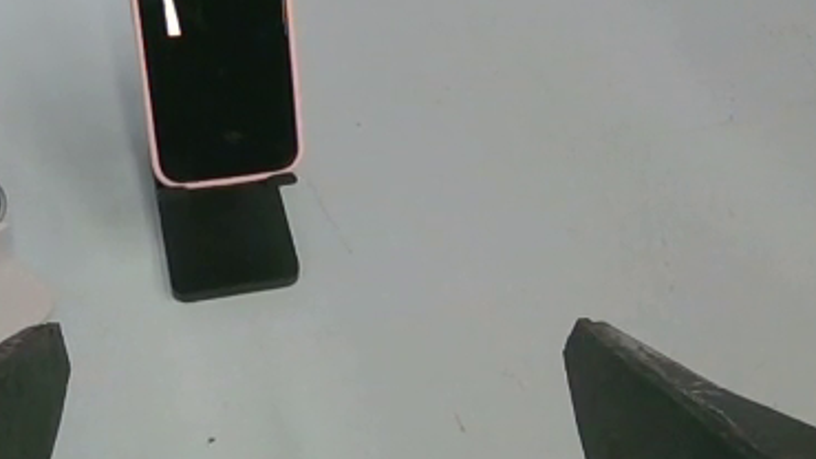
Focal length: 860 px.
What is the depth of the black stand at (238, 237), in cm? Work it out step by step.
Physical size: about 6.9 cm
Edges: (164, 242), (290, 235)
Size in pixels = sqrt((290 - 164)^2 + (242 - 235)^2) = 126 px
Depth = focal length * physical size / size in pixels = 860 * 6.9 / 126 = 47.1 cm
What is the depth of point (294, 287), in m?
0.47
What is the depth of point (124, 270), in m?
0.47
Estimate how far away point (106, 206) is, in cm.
49.3
